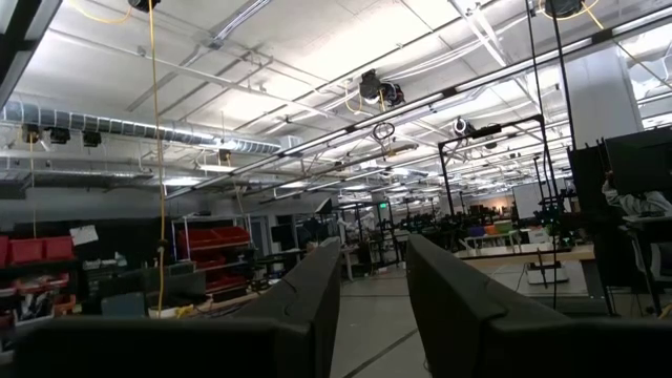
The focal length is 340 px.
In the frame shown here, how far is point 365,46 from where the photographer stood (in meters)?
3.664

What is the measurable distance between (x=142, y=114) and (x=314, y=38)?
253.3cm

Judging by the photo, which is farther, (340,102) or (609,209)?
(340,102)

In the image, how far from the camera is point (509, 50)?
12.846 ft

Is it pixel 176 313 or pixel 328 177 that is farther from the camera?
pixel 328 177

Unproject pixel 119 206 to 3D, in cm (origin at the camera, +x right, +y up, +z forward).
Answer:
(-331.3, -22.1, 511.2)

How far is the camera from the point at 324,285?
7.1 cm

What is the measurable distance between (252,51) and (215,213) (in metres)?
3.038

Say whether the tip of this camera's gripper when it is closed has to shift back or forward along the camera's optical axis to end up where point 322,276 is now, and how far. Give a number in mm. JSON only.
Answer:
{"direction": "back", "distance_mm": 34}

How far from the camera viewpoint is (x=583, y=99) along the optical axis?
12.448 ft

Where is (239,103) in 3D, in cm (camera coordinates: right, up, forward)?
(-128.7, 118.0, 449.8)

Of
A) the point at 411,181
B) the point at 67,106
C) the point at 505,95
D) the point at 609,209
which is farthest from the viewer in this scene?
the point at 411,181

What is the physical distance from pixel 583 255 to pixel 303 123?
4148 millimetres

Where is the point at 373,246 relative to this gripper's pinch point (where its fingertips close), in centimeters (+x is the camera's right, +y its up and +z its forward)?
(61.2, -89.9, 559.9)

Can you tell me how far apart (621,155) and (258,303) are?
2869 mm

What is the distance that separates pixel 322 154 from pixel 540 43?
3.507 m

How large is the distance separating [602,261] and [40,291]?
3567 millimetres

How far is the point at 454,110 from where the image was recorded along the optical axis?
200.23 inches

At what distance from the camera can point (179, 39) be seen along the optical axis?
3.189 meters

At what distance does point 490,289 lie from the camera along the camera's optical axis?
0.068m

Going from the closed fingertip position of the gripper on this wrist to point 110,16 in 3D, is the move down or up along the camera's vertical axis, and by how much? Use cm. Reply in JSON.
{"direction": "up", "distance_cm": 148.7}

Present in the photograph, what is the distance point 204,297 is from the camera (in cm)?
297.8

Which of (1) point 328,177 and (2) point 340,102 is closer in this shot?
(2) point 340,102

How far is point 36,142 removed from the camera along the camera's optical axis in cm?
416.8

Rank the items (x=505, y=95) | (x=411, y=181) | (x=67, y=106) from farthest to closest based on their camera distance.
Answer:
1. (x=411, y=181)
2. (x=505, y=95)
3. (x=67, y=106)

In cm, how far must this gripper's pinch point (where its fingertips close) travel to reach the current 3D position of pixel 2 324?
268.2

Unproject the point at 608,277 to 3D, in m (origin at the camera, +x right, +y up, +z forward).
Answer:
(1.814, -0.572, 2.226)
